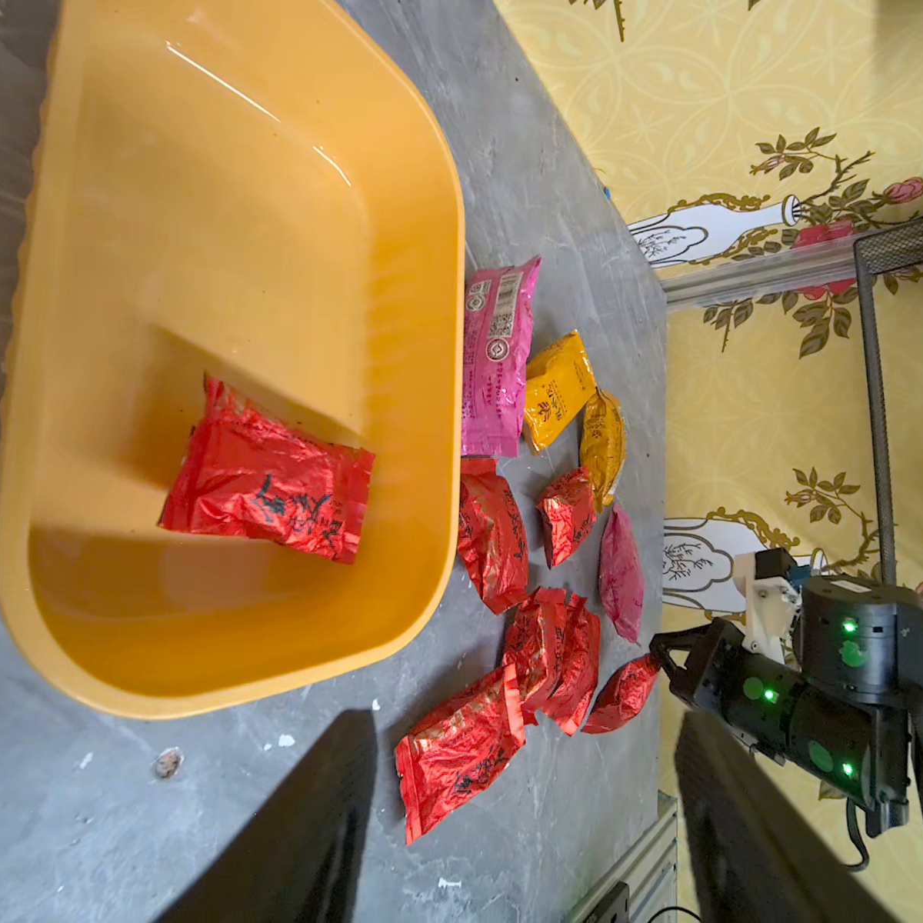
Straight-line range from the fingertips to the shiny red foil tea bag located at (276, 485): 14.7 cm.
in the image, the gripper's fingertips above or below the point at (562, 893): Above.
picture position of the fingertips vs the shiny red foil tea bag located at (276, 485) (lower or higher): Lower.
